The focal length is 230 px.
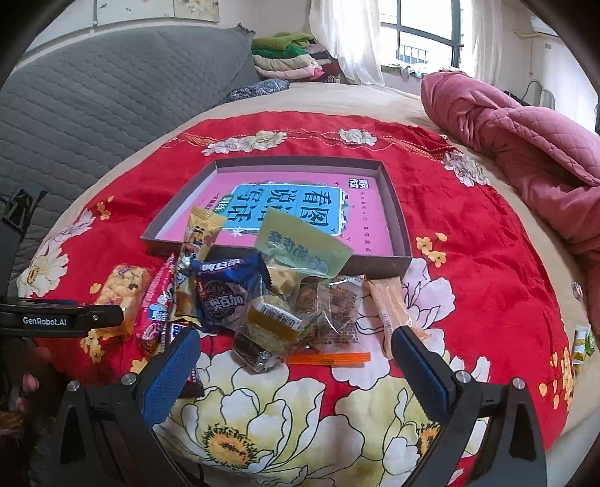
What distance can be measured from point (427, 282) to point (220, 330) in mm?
207

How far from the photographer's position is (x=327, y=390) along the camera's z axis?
5.82 inches

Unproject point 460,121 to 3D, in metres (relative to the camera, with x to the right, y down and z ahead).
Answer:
(0.511, -0.443, 0.483)

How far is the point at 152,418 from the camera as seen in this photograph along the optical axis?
5.4 centimetres

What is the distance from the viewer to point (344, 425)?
0.417ft

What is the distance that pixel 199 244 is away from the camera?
0.195 meters

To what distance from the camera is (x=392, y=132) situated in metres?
0.487

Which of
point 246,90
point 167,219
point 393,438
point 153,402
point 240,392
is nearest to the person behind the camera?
point 153,402

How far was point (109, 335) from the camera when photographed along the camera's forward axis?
0.169 meters

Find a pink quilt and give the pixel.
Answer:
(525, 142)

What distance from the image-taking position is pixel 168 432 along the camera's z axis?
0.121 m

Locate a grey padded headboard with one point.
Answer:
(93,93)

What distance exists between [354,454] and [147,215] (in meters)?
0.424

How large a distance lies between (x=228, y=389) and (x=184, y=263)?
11.6 centimetres

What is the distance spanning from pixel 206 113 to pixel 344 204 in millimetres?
900

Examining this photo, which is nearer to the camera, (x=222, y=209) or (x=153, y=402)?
(x=153, y=402)

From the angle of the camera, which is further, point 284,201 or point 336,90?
point 336,90

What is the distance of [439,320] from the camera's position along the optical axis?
0.579 ft

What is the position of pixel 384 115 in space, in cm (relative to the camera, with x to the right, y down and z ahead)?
(31.9, -53.7, 67.6)
